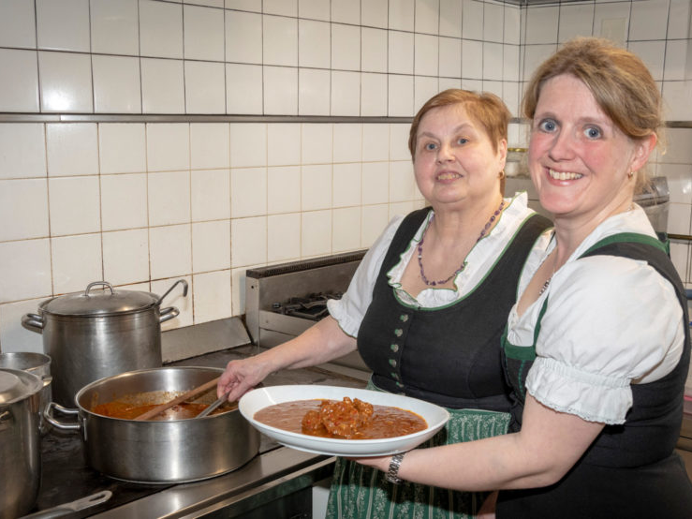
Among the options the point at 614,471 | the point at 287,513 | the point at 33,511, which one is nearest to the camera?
the point at 614,471

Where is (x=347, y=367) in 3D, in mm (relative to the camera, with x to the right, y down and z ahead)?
(5, 307, 2156)

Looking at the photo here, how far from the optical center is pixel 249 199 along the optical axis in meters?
2.45

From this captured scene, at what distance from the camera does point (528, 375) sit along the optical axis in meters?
1.02

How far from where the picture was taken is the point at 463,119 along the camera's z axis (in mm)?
1555

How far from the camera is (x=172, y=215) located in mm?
2246

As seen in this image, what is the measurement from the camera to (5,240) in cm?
192

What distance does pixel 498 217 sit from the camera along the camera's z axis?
61.0 inches

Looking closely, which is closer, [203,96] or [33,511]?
[33,511]

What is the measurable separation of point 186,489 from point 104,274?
0.85 metres

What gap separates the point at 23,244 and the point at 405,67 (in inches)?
63.6

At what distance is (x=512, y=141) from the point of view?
11.8ft

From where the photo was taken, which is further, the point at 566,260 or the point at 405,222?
the point at 405,222

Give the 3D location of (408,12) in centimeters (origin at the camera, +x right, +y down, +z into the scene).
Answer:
(24, -95, 291)

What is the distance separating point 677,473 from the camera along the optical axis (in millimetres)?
1109

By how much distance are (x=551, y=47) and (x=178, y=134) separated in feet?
6.44

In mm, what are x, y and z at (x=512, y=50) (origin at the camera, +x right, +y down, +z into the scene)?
(767, -963, 3497)

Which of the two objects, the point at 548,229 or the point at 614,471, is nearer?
the point at 614,471

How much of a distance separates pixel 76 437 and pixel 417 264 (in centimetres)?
87

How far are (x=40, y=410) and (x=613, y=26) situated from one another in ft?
9.32

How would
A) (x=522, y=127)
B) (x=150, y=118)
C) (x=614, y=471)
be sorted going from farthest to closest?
(x=522, y=127)
(x=150, y=118)
(x=614, y=471)

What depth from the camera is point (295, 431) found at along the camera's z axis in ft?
3.99

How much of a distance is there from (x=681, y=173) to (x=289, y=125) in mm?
1714
